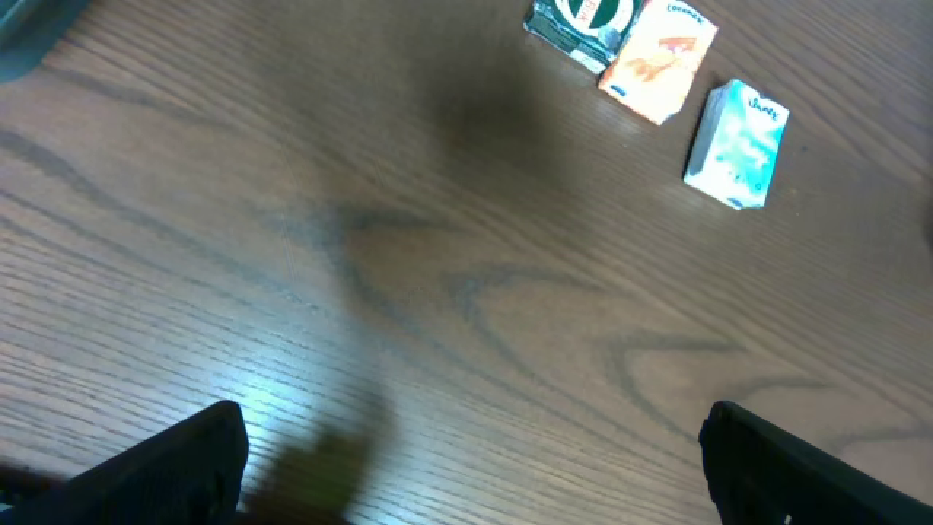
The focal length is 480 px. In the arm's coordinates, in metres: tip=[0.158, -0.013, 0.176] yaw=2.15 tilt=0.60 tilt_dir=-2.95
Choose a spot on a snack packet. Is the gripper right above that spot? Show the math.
Snack packet: pixel (649, 75)
Where the gripper would land: (387, 350)
Offset right in the picture ≈ 0.159 m
Offset up in the picture ≈ 0.173 m
Picture right, in the arm's axes = (cos(yaw), sin(yaw)) = (cos(2.15), sin(2.15)) = (-0.547, 0.837)
Picture up, in the arm's axes = (-sin(yaw), cos(yaw)) = (-0.837, -0.547)
Move = offset right × picture right + offset up × picture up = 0.159 × (-0.547, 0.837) + 0.173 × (-0.837, -0.547) = (-0.232, 0.038) m
Target = tip + move = (0.158, -0.013) + (-0.232, 0.038) = (-0.074, 0.025) m
Distance to move = √((-0.232)² + 0.038²) = 0.235 m
Lined up (within 0.02 m)? 0.235 ≥ 0.02, so no
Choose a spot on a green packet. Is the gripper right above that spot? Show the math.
Green packet: pixel (580, 24)
Where the gripper would land: (387, 350)
Offset right in the picture ≈ 0.110 m
Offset up in the picture ≈ 0.199 m
Picture right, in the arm's axes = (cos(yaw), sin(yaw)) = (cos(2.15), sin(2.15)) = (-0.547, 0.837)
Picture up, in the arm's axes = (-sin(yaw), cos(yaw)) = (-0.837, -0.547)
Move = offset right × picture right + offset up × picture up = 0.110 × (-0.547, 0.837) + 0.199 × (-0.837, -0.547) = (-0.227, -0.017) m
Target = tip + move = (0.158, -0.013) + (-0.227, -0.017) = (-0.069, -0.030) m
Distance to move = √((-0.227)² + (-0.017)²) = 0.228 m
Lined up (within 0.02 m)? 0.228 ≥ 0.02, so no
